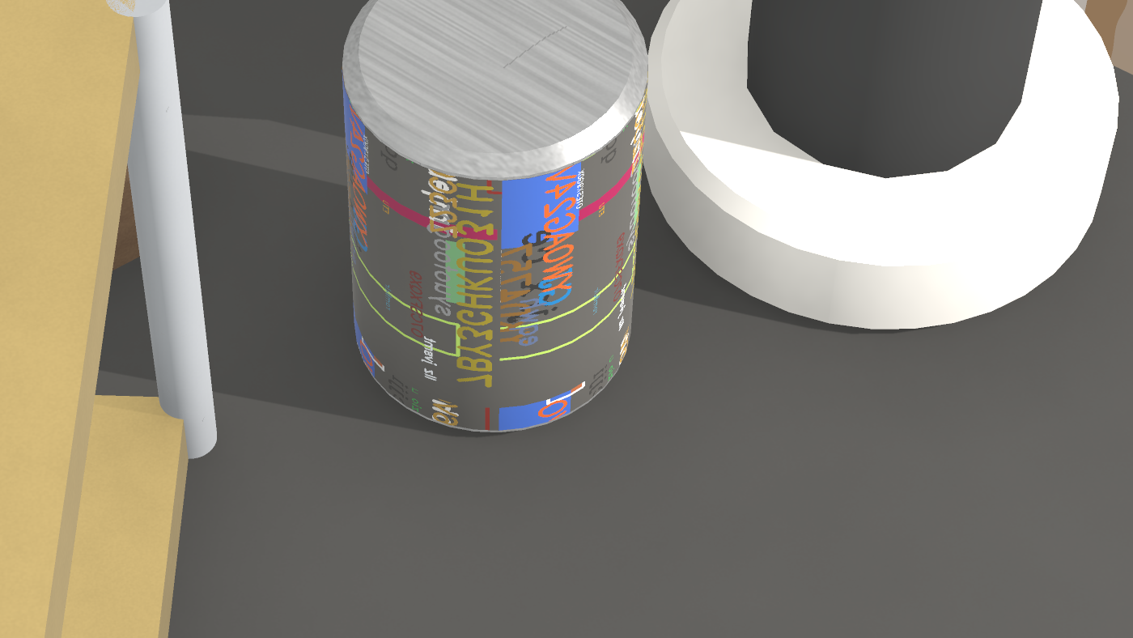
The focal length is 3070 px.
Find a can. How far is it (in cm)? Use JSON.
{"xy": [494, 202], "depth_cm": 72.6}
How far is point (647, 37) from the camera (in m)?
0.893
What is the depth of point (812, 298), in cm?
81.9
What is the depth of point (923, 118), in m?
0.799
